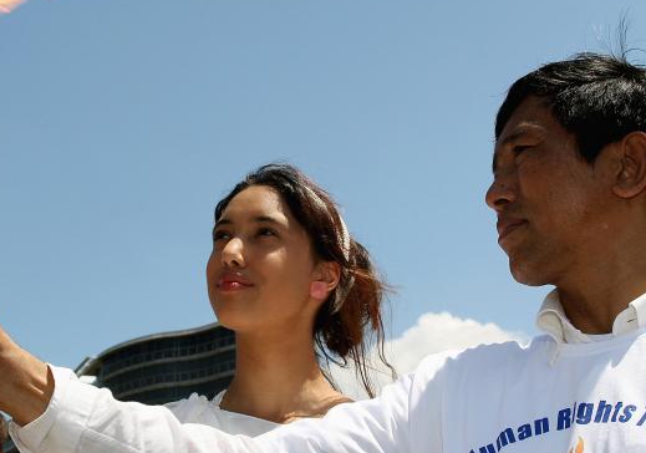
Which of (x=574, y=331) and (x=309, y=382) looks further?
(x=309, y=382)

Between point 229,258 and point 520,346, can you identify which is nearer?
point 520,346

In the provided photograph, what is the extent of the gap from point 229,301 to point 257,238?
0.37 meters

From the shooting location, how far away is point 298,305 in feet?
17.2

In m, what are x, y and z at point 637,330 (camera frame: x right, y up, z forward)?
(0.87, -0.29, 3.14)

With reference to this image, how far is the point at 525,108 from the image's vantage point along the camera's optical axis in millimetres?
3692

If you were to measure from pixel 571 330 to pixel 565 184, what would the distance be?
47cm

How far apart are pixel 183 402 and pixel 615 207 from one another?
8.05 ft

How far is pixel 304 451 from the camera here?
11.2 ft

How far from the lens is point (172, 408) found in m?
5.11

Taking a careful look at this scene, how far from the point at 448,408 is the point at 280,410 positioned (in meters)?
1.91

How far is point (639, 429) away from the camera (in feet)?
9.27

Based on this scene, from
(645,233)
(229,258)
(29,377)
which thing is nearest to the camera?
(29,377)

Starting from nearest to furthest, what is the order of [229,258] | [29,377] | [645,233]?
[29,377], [645,233], [229,258]

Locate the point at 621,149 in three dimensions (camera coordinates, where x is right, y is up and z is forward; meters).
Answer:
(0.94, 0.24, 3.56)

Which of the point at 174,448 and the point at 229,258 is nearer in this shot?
the point at 174,448

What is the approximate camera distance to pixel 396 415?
346 centimetres

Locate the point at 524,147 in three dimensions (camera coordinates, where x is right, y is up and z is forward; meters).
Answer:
(0.64, 0.25, 3.58)

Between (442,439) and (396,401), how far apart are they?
305 mm

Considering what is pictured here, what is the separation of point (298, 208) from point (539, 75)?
189cm

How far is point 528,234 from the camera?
3422mm

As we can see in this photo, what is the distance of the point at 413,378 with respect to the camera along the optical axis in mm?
3532

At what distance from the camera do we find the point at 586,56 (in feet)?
13.0
